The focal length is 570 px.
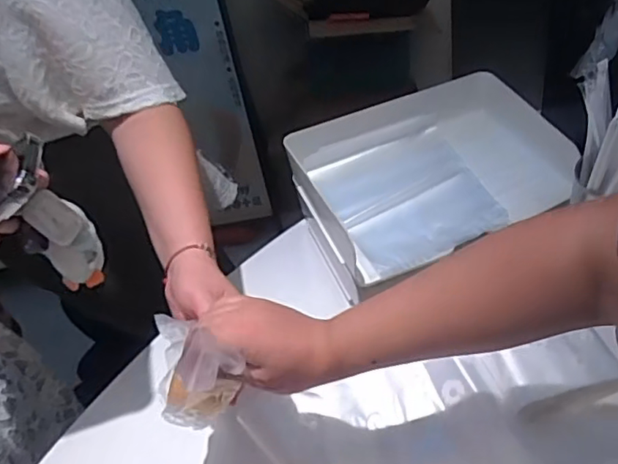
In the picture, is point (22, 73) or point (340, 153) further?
point (340, 153)

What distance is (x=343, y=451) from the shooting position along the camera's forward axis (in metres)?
0.59

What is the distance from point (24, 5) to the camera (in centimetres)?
60.6

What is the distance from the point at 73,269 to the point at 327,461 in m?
0.32

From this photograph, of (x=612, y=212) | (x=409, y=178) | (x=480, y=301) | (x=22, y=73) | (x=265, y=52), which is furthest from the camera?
(x=265, y=52)

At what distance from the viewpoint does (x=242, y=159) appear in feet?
5.75

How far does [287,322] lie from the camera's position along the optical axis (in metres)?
0.46

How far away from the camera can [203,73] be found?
1569mm

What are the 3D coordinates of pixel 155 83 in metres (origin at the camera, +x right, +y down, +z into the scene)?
(-0.158, -0.163, 0.668)

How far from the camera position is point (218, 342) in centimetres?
42.7

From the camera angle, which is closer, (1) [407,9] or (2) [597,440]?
(2) [597,440]

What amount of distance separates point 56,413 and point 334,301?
0.39 m

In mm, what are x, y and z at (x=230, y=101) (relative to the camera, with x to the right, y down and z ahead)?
(-194, -353, 1618)

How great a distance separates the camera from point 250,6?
1.45 metres

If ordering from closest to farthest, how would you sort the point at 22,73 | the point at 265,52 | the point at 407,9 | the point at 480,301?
the point at 480,301
the point at 22,73
the point at 407,9
the point at 265,52

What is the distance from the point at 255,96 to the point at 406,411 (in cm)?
122.3

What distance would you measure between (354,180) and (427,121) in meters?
0.14

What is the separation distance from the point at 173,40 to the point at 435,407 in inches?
48.20

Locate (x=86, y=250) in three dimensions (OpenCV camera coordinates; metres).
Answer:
(-0.211, 0.019, 0.619)

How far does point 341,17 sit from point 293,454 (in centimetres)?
108.0

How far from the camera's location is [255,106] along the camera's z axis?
1.68 meters

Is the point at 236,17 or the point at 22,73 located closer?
the point at 22,73

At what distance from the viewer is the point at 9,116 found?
2.320ft
